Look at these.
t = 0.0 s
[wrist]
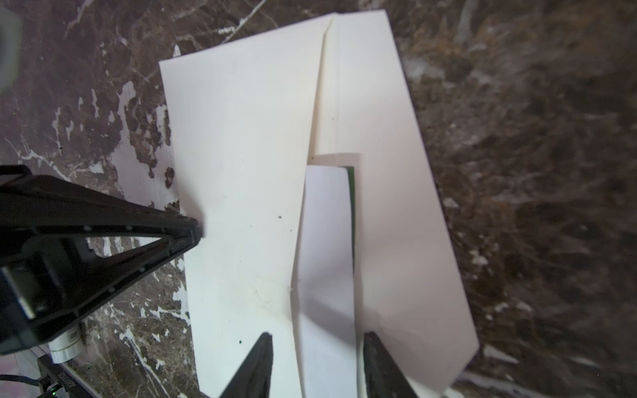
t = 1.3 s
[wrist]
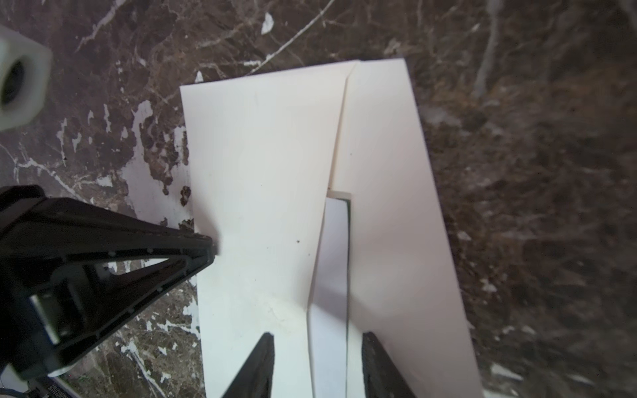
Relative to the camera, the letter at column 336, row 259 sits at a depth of 0.112 m.
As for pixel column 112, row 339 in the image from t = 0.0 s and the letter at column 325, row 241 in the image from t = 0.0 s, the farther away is pixel column 112, row 339 in the image from t = 0.0 s.
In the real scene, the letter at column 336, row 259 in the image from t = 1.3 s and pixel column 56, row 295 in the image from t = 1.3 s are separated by 0.128 m, point to point.
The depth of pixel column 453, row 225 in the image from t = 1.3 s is 0.090 m.
